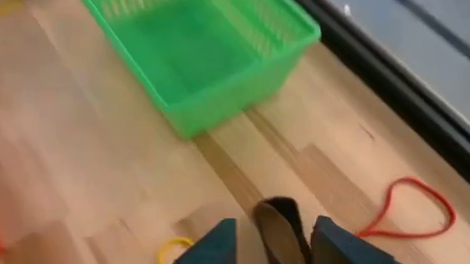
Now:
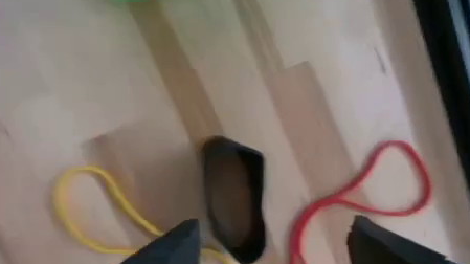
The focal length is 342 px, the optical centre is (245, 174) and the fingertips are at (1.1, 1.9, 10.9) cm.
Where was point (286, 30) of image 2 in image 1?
[291, 129]
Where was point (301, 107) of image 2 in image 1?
[317, 171]
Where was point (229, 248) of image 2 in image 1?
out of view
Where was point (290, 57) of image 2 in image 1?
[299, 143]
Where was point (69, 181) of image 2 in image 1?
[165, 251]
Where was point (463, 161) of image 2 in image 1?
[469, 181]
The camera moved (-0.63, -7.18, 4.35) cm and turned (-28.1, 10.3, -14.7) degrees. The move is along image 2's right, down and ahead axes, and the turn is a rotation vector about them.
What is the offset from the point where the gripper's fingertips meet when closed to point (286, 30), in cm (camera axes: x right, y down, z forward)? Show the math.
In image 1: (291, 129)
Lens distortion: small
With the camera's turn undone = (291, 129) rotated by (28.1, -10.3, 14.7) degrees = (268, -58)
Parallax in y = -58 − 30 = -88 px
Pixels from centre = -58 − 174 = -232 px
Depth = (focal length × move down − pixels from centre × move ahead) / parallax = (342 × (-7.18) − (-232) × 4.35) / (-88) = (-2455.56 − (-1009.2)) / (-88) = -1446.36 / (-88) = 16.4 cm
Right of the camera = (x − centre x) × depth / focal length = (286 − 245) × 16.4 / 342 = 2.0 cm
Down from the camera = (y − centre y) × depth / focal length = (30 − 174) × 16.4 / 342 = -6.9 cm
Offset = (right, down, depth) − fingertips = (2.0, -6.9, 16.4) − (1.1, 1.9, 10.9) = (0.9, -8.8, 5.5) cm
Would the fingertips close on that exact spot? no
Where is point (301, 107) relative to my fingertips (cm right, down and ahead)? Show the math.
In image 1: (317, 171)
Lens distortion: small
With the camera's turn undone = (317, 171) rotated by (28.1, -10.3, 14.7) degrees = (280, 5)
Parallax in y = 5 − 107 = -102 px
Pixels from centre = 5 − 174 = -169 px
Depth = (focal length × move down − pixels from centre × move ahead) / parallax = (342 × (-7.18) − (-169) × 4.35) / (-102) = (-2455.56 − (-735.15)) / (-102) = -1720.41 / (-102) = 16.9 cm
Right of the camera = (x − centre x) × depth / focal length = (301 − 245) × 16.9 / 342 = 2.8 cm
Down from the camera = (y − centre y) × depth / focal length = (107 − 174) × 16.9 / 342 = -3.3 cm
Offset = (right, down, depth) − fingertips = (2.8, -3.3, 16.9) − (1.1, 1.9, 10.9) = (1.7, -5.2, 6.0) cm
Would the fingertips close on that exact spot? no
